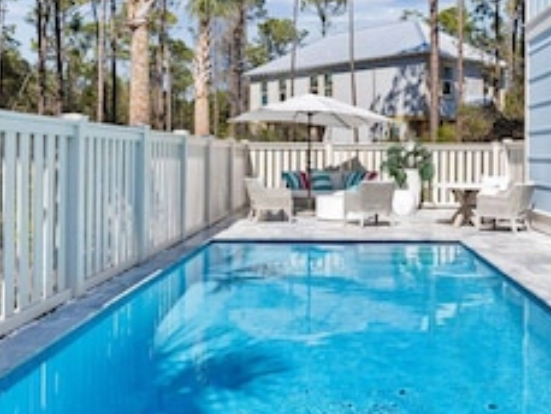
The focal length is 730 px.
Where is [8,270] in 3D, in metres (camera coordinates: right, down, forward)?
(-1.66, 0.38, 4.81)

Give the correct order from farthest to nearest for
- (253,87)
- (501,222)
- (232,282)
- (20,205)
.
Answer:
(253,87) → (501,222) → (232,282) → (20,205)

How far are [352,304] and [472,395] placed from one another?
2552mm

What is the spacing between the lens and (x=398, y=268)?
838 centimetres

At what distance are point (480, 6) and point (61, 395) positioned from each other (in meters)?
27.6

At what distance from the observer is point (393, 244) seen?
32.7 feet

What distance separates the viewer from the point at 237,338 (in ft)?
18.0

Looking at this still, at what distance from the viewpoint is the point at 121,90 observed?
34.4 meters

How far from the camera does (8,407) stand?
3.86 m

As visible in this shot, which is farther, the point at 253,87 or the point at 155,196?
the point at 253,87

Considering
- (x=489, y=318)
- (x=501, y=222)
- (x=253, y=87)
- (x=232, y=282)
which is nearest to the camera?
(x=489, y=318)

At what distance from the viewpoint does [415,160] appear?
14.2 m

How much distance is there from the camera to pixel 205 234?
10.6 m

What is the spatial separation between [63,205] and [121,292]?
98 cm

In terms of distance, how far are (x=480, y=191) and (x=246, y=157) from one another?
556 cm

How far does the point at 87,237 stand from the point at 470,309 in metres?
3.27

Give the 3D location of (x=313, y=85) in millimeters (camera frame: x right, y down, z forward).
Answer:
(1858, -5682, 33340)

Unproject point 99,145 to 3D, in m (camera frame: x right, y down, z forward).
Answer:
(-1.46, -0.54, 6.30)

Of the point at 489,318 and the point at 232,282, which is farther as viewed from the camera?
the point at 232,282

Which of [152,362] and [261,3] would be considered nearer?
[152,362]

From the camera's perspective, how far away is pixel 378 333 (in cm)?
557

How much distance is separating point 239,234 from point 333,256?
1760 millimetres

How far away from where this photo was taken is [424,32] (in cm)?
3113
